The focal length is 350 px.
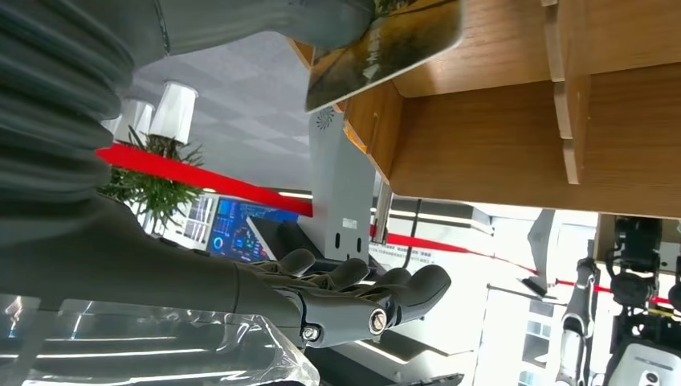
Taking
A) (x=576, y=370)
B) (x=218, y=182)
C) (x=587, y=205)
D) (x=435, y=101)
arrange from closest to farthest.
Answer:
1. (x=587, y=205)
2. (x=435, y=101)
3. (x=218, y=182)
4. (x=576, y=370)

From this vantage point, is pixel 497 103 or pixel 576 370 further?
pixel 576 370

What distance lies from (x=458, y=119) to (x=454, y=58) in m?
0.033

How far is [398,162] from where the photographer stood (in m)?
0.212

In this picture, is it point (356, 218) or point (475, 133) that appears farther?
point (356, 218)

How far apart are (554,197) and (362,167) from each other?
1055 millimetres

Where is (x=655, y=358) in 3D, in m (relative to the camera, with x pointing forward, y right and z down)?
(1.286, 1.181, 0.604)

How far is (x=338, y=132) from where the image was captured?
46.05 inches

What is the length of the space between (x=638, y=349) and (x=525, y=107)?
1.697 metres

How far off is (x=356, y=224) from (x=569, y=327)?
3.858ft

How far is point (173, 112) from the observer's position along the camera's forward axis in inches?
108.98

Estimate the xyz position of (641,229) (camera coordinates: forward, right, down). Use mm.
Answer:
(1488, 1310, 143)

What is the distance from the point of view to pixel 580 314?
155.0 centimetres

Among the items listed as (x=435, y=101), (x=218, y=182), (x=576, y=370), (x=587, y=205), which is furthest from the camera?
(x=576, y=370)

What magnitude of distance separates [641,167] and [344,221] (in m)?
1.030

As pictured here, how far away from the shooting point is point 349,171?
3.848ft

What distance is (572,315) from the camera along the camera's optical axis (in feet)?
5.134

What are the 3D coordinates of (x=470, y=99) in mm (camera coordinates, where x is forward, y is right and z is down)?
(189, 72, -53)

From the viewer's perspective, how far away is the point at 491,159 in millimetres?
174

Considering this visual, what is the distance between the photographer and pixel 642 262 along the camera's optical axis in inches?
56.58

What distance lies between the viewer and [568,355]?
1.544 metres

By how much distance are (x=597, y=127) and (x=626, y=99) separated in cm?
1.5

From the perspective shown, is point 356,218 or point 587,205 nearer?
point 587,205
